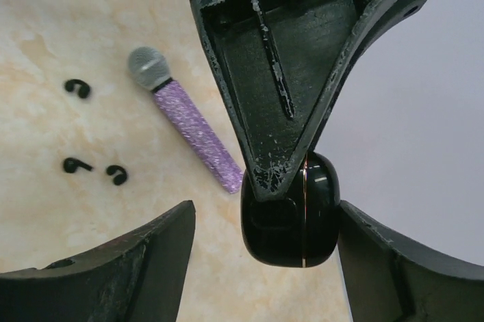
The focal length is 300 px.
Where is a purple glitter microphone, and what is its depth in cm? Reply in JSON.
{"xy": [146, 61], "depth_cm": 36.9}
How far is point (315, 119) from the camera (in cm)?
11.4
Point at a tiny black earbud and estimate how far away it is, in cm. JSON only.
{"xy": [72, 163], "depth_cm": 32.8}
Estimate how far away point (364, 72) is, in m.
0.585
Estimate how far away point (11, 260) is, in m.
0.285
